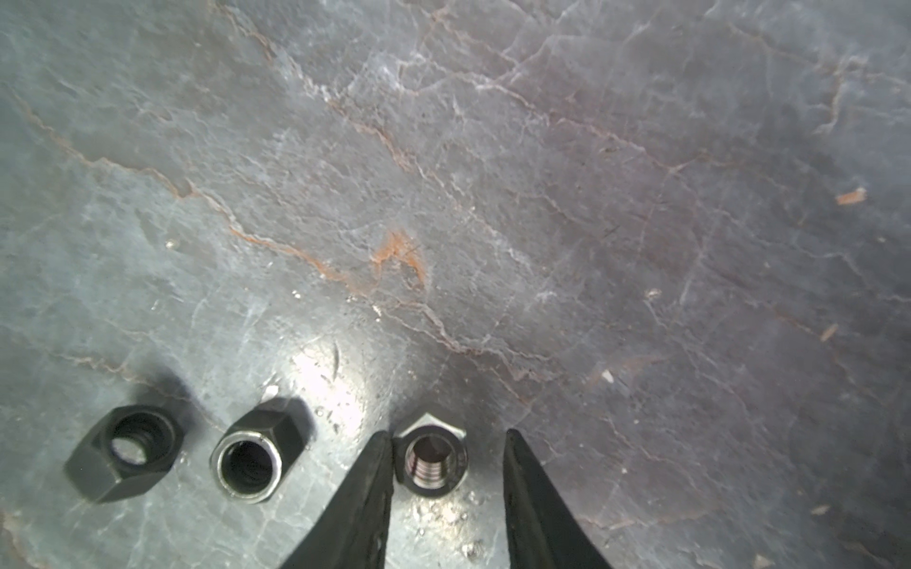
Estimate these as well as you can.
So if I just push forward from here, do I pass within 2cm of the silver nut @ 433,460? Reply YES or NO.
YES

